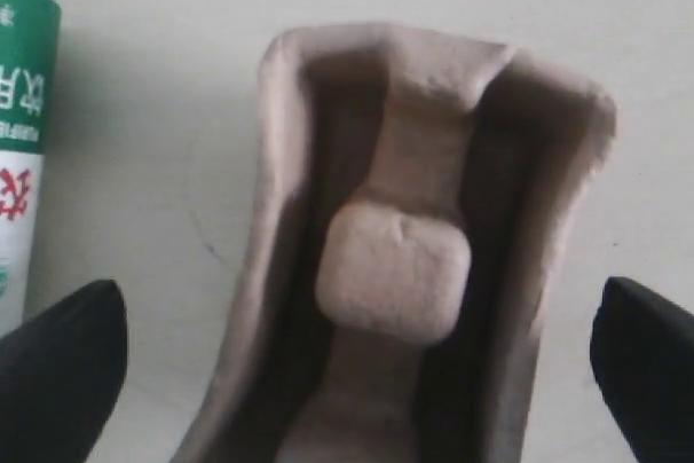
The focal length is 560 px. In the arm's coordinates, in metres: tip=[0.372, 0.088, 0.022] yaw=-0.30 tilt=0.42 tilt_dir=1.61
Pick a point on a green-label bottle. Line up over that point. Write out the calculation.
Green-label bottle: pixel (23, 111)
Spot straight below the gripper: (362, 318)
Error right in the picture ≈ -0.076 m
Error up in the picture ≈ 0.043 m
Picture right, in the arm's axes = (cos(yaw), sin(yaw)) = (cos(-0.30), sin(-0.30)) = (0.955, -0.296)
Picture up, in the arm's axes = (-sin(yaw), cos(yaw)) = (0.296, 0.955)
Move = error right × picture right + error up × picture up = -0.076 × (0.955, -0.296) + 0.043 × (0.296, 0.955) = (-0.060, 0.064) m
New position = tip + move = (0.372, 0.088) + (-0.060, 0.064) = (0.312, 0.152) m
Distance to move = √((-0.060)² + 0.064²) = 0.088 m
Lined up to begin with (within 0.02 m)? 0.088 ≥ 0.02, so no
